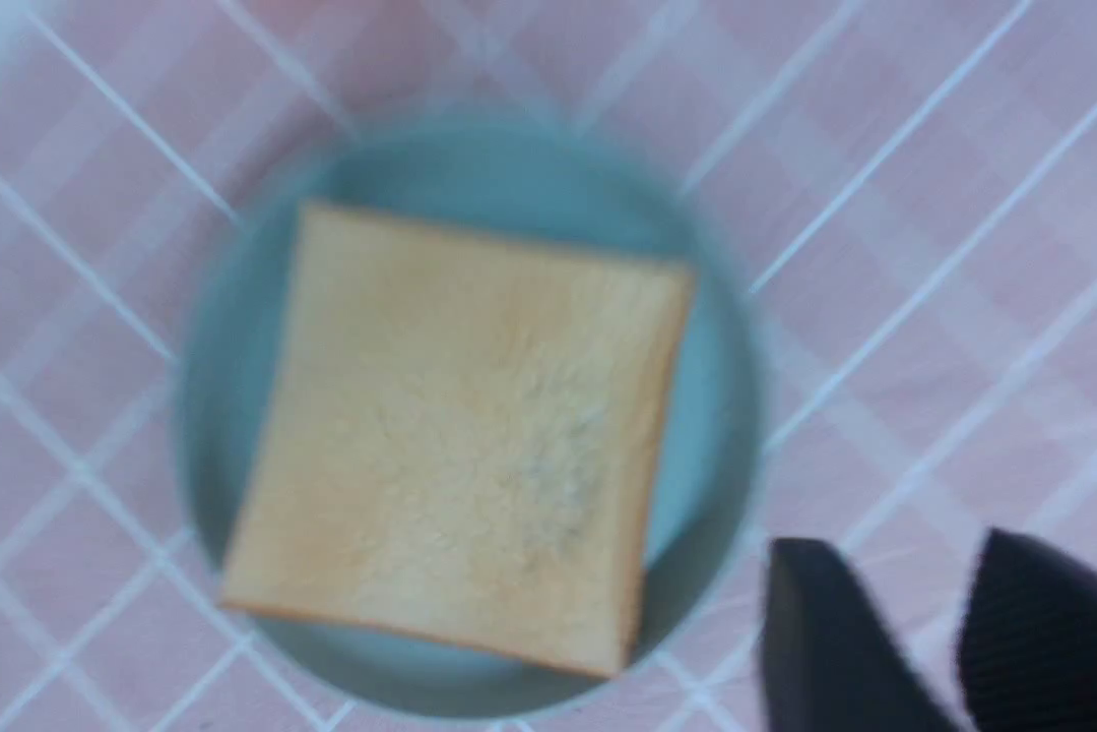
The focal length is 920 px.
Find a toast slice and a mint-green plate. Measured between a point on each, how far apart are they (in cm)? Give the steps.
Toast slice: at (441, 525), depth ≈ 29.1 cm
Mint-green plate: at (509, 176), depth ≈ 33.4 cm
Offset across the image ≈ 12.2 cm
Depth offset = 33.4 − 29.1 = 4.3 cm
Total distance = √(offset across the image² + depth offset²) = √(12.2² + 4.3²) = 12.9 cm
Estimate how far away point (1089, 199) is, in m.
0.347
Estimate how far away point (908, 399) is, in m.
0.341
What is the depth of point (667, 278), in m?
0.300
